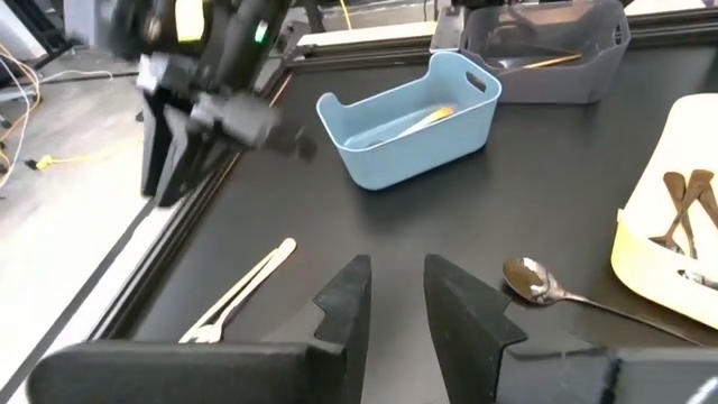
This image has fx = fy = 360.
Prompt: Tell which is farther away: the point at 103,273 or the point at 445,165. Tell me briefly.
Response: The point at 103,273 is farther.

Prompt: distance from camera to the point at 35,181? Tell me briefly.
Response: Around 7.8 ft.

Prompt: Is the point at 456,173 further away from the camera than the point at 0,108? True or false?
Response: false

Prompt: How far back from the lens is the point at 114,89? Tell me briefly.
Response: It's 10.3 ft away.

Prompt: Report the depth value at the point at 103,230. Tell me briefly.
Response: Roughly 6.1 ft from the viewpoint.

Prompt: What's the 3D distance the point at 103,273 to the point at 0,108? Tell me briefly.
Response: 9.2 ft or so.

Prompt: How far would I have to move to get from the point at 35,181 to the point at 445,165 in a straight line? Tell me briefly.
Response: They're about 9.7 ft apart.

